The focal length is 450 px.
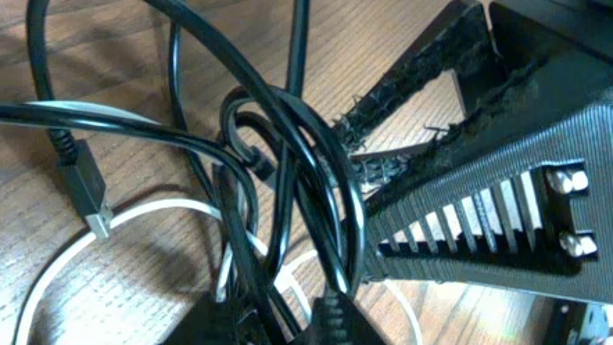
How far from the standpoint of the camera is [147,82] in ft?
0.57

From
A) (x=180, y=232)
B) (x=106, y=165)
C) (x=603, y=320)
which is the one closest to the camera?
(x=106, y=165)

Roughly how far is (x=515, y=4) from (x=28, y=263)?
16.9 centimetres

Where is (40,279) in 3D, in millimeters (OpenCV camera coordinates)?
(-88, 35, 143)

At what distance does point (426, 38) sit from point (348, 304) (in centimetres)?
10.1

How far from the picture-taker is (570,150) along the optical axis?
0.09 metres

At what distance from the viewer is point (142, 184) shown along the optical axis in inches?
6.71

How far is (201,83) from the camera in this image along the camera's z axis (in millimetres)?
192

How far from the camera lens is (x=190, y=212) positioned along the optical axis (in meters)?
0.18

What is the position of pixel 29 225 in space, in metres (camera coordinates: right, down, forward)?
(-0.091, 0.017, 0.141)

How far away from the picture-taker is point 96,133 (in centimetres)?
15.9

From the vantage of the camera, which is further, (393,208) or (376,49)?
(376,49)

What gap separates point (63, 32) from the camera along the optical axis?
0.498 ft

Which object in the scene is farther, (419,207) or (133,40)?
(133,40)

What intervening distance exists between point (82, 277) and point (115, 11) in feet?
0.33

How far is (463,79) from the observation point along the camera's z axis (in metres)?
0.15

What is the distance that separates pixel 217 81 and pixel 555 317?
0.43 metres

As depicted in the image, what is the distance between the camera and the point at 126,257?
0.16 meters

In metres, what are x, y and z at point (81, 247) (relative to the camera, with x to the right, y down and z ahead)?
(-0.079, 0.026, 0.153)

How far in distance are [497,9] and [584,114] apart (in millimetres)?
61

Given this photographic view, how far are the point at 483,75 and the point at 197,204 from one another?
117 mm

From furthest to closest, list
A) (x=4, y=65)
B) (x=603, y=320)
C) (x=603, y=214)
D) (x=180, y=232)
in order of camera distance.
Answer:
(x=603, y=320), (x=180, y=232), (x=4, y=65), (x=603, y=214)

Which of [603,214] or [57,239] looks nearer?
[603,214]
